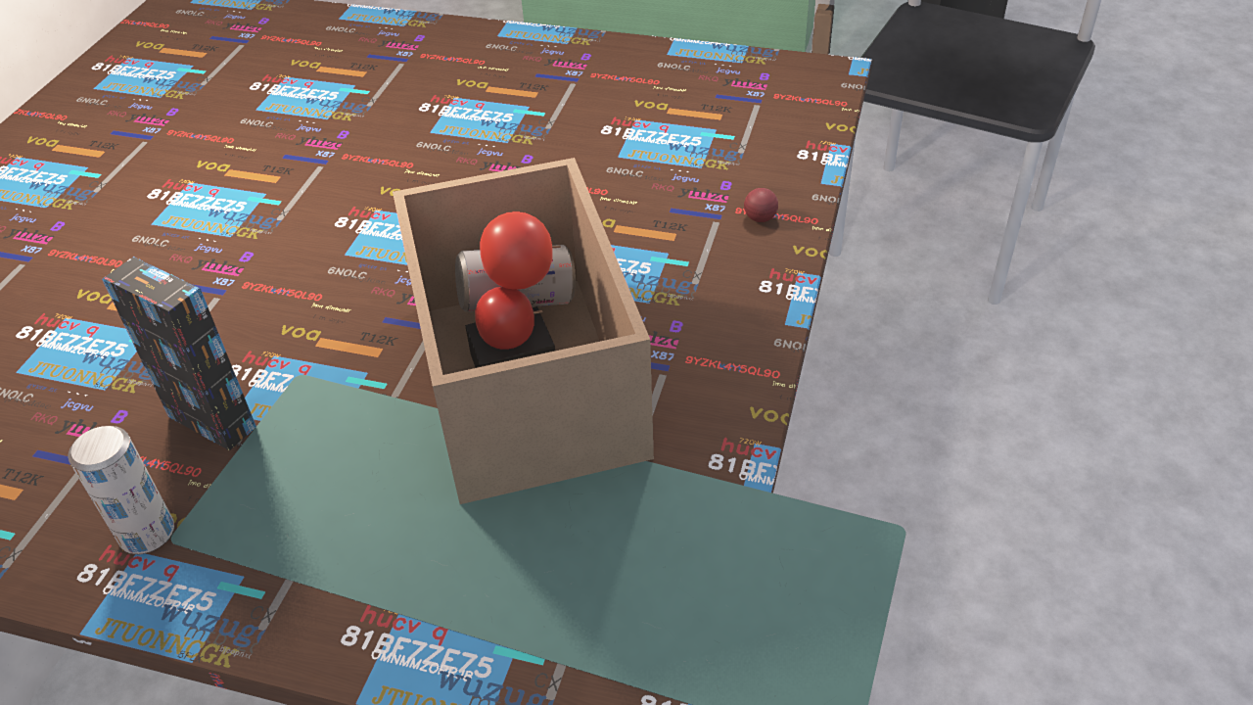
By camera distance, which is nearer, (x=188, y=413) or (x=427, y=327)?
(x=427, y=327)

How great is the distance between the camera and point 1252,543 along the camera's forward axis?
6.690 feet

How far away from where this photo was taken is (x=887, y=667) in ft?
6.202

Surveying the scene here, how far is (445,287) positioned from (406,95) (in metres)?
0.487

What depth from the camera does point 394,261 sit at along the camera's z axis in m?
1.380

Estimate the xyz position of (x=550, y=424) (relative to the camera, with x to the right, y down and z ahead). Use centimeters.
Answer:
(-7.2, 6.8, 106.3)

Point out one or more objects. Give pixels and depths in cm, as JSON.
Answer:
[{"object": "can", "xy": [121, 489], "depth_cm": 101.2}, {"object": "box", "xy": [181, 351], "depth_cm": 107.1}]

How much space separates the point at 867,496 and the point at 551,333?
3.522 feet

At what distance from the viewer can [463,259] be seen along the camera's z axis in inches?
46.89

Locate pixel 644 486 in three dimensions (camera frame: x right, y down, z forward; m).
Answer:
(0.018, 0.133, 1.116)

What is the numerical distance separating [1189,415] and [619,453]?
5.312ft

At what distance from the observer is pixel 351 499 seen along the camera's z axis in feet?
3.664

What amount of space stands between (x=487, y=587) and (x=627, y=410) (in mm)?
212

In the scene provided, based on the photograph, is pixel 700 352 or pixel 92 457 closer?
pixel 92 457

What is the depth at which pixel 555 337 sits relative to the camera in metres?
1.268

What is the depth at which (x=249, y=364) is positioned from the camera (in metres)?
1.260

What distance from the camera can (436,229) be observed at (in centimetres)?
123.1

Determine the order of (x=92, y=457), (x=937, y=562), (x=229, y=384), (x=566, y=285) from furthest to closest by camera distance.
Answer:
(x=937, y=562)
(x=566, y=285)
(x=229, y=384)
(x=92, y=457)
